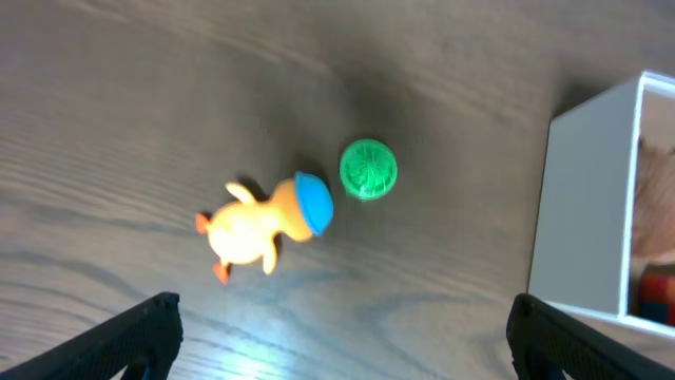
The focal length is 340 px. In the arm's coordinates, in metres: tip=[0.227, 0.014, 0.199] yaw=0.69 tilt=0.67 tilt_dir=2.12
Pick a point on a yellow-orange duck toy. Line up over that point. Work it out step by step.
Yellow-orange duck toy: at (245, 225)
Going straight down, the gripper lands at: (309, 277)
Error right in the image ≈ -0.053 m
Error up in the image ≈ 0.040 m
Image right, in the arm's axes = (cos(yaw), sin(yaw)) = (cos(0.69), sin(0.69)) = (0.771, 0.637)
Image up, in the arm's axes = (-sin(yaw), cos(yaw)) = (-0.637, 0.771)
Move = error right × image right + error up × image up = -0.053 × (0.771, 0.637) + 0.040 × (-0.637, 0.771) = (-0.066, -0.003) m
Goal = tip + move = (0.227, 0.014) + (-0.066, -0.003) = (0.161, 0.011) m
Distance to move = √((-0.066)² + (-0.003)²) = 0.066 m
Lined up to begin with (within 0.02 m)? 0.066 ≥ 0.02, so no
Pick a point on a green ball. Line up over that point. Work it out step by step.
Green ball: at (369, 170)
Going straight down, the gripper lands at: (309, 277)
Error right in the image ≈ 0.049 m
Error up in the image ≈ 0.092 m
Image right, in the arm's axes = (cos(yaw), sin(yaw)) = (cos(0.69), sin(0.69)) = (0.771, 0.637)
Image up, in the arm's axes = (-sin(yaw), cos(yaw)) = (-0.637, 0.771)
Move = error right × image right + error up × image up = 0.049 × (0.771, 0.637) + 0.092 × (-0.637, 0.771) = (-0.021, 0.102) m
Goal = tip + move = (0.227, 0.014) + (-0.021, 0.102) = (0.206, 0.116) m
Distance to move = √((-0.021)² + 0.102²) = 0.104 m
Lined up to begin with (within 0.02 m)? 0.104 ≥ 0.02, so no
